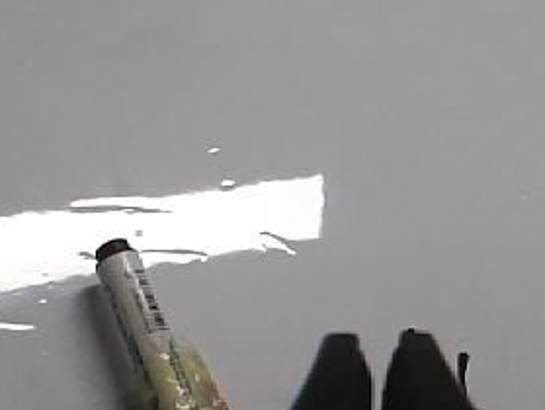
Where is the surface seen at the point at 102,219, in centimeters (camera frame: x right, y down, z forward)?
(-6.6, 0.5, 39.2)

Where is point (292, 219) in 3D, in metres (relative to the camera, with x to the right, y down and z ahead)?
(0.008, 0.006, 0.418)

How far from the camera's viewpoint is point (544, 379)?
0.403 m

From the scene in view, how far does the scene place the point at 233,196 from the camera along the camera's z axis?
0.416 metres

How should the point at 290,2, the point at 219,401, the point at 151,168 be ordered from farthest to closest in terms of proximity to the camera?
the point at 290,2
the point at 151,168
the point at 219,401

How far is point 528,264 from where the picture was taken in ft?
1.428

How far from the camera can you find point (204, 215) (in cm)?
40.7

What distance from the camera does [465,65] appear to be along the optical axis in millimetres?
499

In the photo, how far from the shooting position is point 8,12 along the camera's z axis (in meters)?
0.422

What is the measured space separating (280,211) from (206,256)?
41 millimetres

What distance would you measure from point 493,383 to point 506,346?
19mm

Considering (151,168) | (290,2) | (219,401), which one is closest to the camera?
(219,401)

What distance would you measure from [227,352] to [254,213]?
0.064 metres

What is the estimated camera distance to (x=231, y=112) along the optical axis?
1.435ft

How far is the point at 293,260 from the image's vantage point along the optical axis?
1.337 feet

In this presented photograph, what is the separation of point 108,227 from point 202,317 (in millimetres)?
52

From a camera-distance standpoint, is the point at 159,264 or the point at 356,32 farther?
the point at 356,32

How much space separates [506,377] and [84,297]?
17.2 centimetres

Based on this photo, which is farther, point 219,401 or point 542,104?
point 542,104

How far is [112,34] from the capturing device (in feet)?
1.428

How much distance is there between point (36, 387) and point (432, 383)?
27.4cm

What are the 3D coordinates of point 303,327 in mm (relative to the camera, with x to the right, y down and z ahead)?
(13, 49, 393)
